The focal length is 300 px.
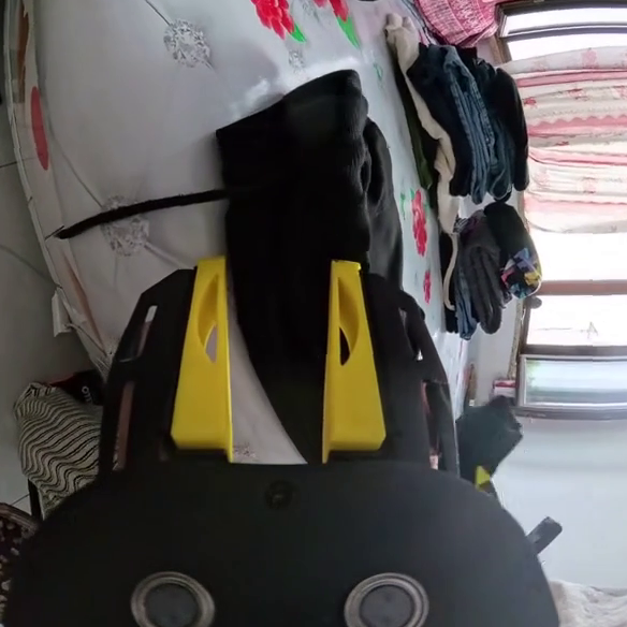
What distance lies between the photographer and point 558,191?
1.378 meters

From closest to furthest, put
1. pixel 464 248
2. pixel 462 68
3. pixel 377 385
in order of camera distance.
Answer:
pixel 377 385 < pixel 462 68 < pixel 464 248

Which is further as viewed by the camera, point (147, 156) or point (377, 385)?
point (147, 156)

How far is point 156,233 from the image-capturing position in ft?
0.449

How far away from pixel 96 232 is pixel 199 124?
8.2 centimetres

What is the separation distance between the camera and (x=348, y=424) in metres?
0.071

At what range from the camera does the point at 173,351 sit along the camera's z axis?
0.259 feet

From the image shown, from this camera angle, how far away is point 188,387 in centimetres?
7.3

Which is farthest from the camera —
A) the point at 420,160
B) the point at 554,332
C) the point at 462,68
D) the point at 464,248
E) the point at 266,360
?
the point at 554,332

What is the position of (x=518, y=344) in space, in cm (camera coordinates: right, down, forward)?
(157.2, 29.1, 204.8)

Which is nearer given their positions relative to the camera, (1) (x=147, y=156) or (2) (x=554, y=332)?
(1) (x=147, y=156)

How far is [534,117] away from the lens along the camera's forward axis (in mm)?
1179

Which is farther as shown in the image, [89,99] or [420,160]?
[420,160]

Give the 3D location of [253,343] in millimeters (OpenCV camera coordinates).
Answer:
(-36, 19, 184)

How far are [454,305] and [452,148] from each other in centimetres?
49.1

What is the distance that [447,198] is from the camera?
65.4 centimetres

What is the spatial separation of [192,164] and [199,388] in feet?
0.412

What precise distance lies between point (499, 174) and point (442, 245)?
0.281m

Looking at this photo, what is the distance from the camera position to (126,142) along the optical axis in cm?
11.2

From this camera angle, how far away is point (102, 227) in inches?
4.67

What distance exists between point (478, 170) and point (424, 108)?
7.32 inches

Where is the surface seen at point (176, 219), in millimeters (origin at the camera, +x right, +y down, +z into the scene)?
(-72, -48, 143)

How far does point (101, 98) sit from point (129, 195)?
0.053 meters
